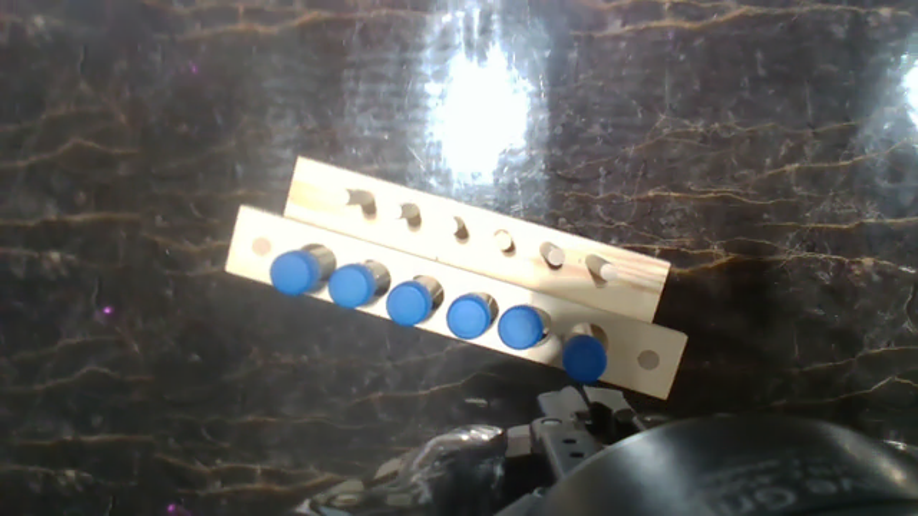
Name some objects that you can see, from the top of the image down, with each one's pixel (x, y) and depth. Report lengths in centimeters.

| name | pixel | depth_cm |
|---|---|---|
| tube with blue cap | [300, 271] | 30.3 |
| tube with blue cap | [353, 285] | 30.7 |
| tube with blue cap | [409, 304] | 30.6 |
| tube with blue cap | [472, 314] | 30.2 |
| tube with blue cap | [521, 327] | 29.9 |
| tube with blue cap | [584, 350] | 30.2 |
| wooden test tube rack | [644, 357] | 32.6 |

